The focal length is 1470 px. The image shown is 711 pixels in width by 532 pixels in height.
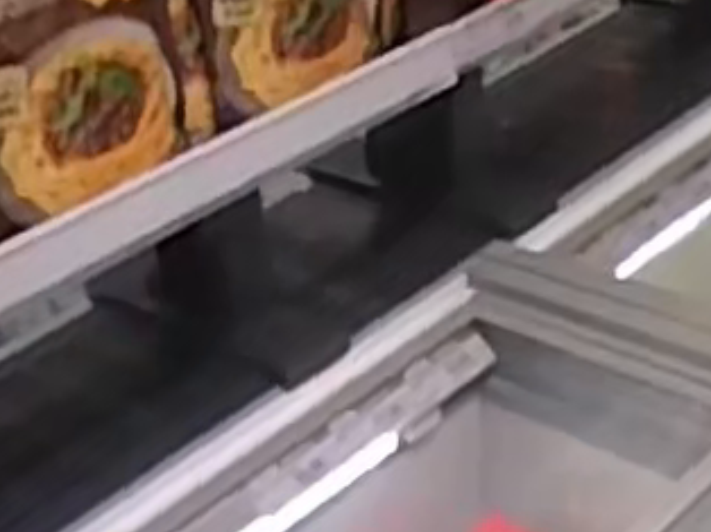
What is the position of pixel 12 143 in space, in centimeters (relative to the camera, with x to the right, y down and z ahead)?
(-21.6, -7.7, 92.8)

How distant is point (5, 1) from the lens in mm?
911

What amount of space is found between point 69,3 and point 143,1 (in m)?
0.068

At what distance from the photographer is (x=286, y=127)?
1077mm

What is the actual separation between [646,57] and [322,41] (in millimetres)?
906

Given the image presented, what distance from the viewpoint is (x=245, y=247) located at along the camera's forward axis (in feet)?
4.014

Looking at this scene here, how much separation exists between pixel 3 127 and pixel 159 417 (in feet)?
1.122

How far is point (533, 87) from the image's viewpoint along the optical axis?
173.4 centimetres

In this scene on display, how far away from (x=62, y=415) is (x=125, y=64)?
0.339 metres

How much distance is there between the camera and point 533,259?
4.541 feet

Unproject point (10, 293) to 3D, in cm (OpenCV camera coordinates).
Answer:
(-22.1, 1.7, 93.7)

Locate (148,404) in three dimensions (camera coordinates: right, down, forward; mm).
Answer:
(-170, 113, 1195)

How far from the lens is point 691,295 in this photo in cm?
152.8

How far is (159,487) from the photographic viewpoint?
1121 millimetres

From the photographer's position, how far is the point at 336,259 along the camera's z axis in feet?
5.050

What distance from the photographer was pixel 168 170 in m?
1.012
